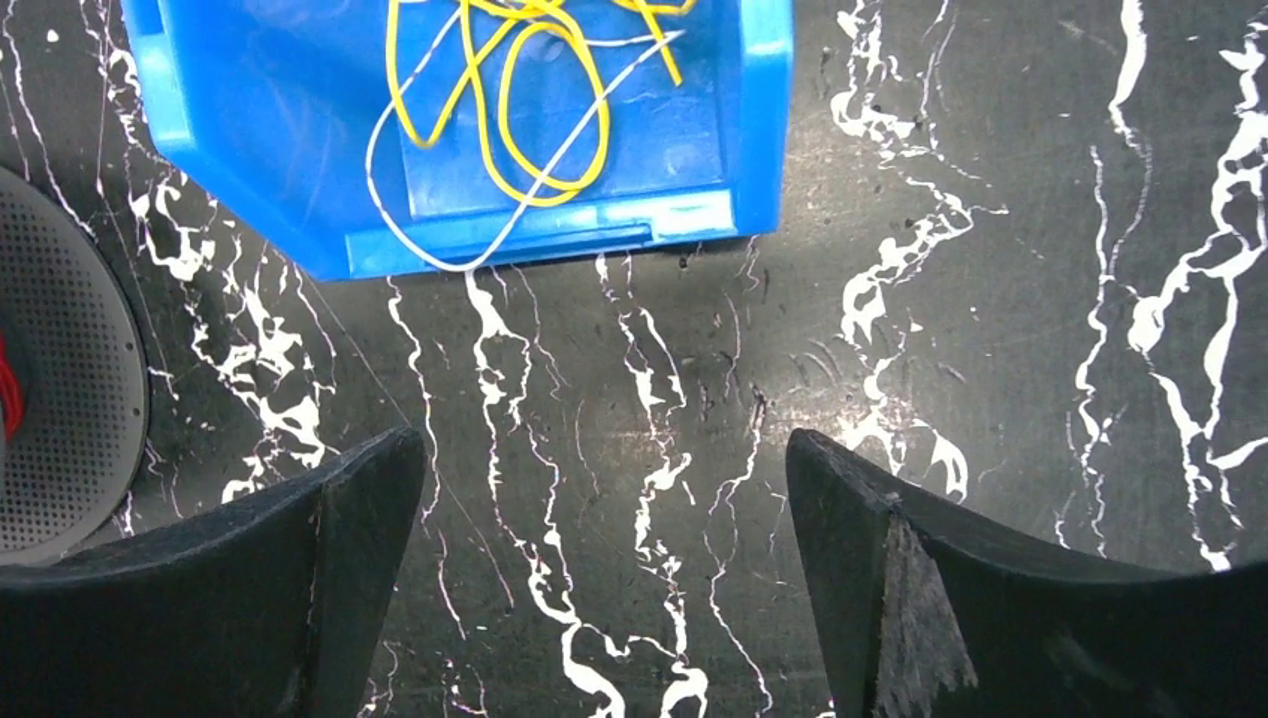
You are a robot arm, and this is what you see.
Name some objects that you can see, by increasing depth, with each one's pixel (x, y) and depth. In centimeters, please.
- blue plastic bin: [272, 106], 17.8 cm
- red cable: [11, 398], 29.3 cm
- round gray tray: [77, 452], 30.0 cm

